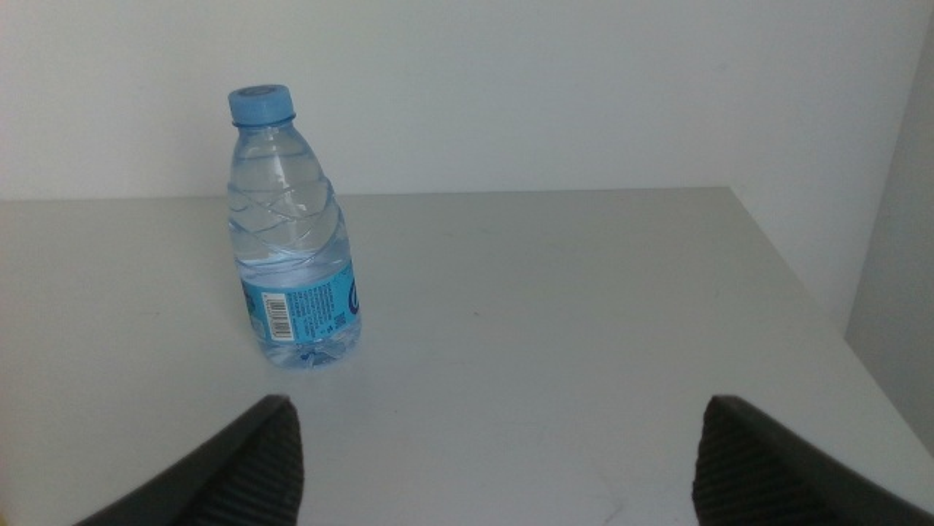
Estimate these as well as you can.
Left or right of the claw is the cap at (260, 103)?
Left
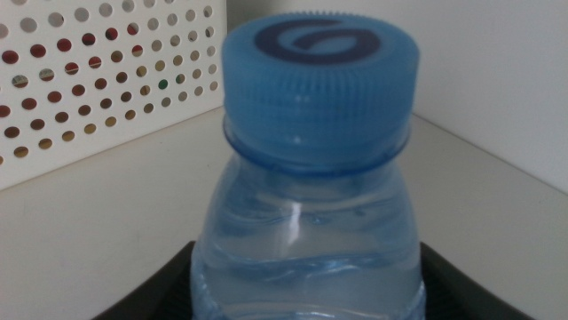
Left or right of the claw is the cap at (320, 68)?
Right
